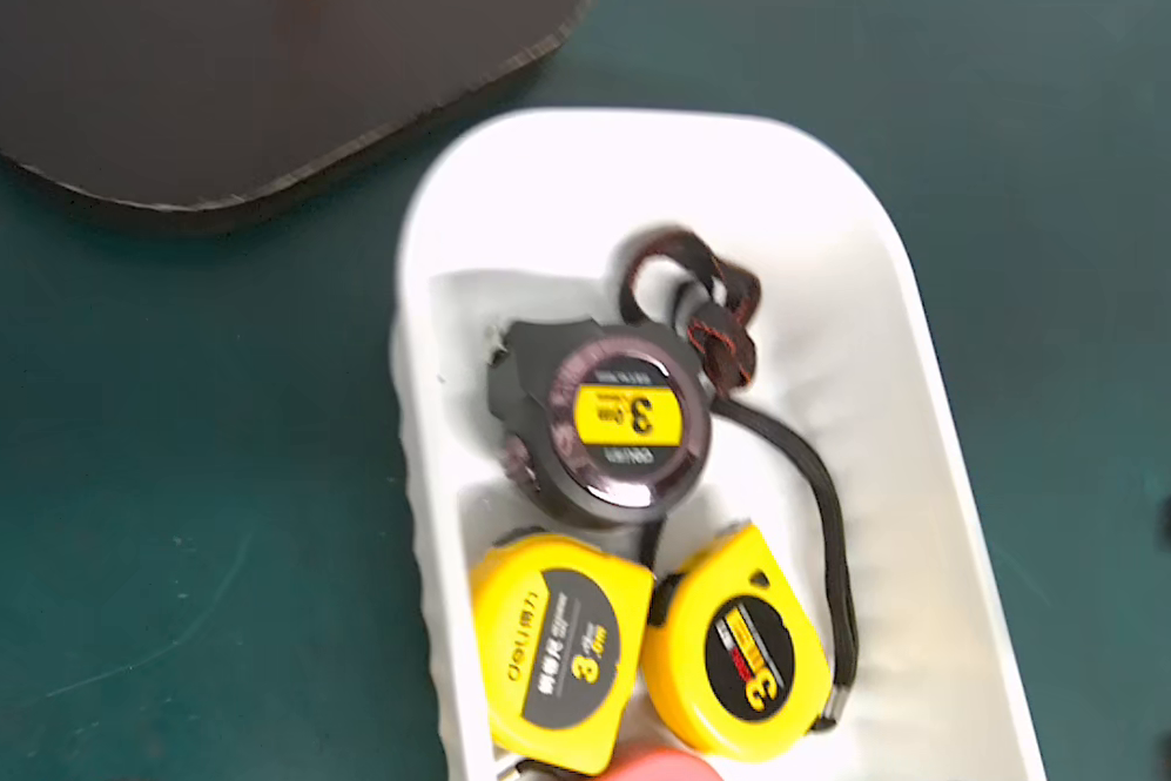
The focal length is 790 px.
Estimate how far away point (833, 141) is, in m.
0.334
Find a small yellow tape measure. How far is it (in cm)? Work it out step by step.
Location: (737, 671)
Edges: (653, 700), (805, 613)
Apparent size = √((805 - 653)² + (700 - 613)²) = 175 px
True size ≈ 5.6 cm
Depth = focal length · true size / apparent size = 790 · 5.6 / 175 = 25.3 cm
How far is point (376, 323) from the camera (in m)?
0.240
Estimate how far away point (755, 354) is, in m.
0.267
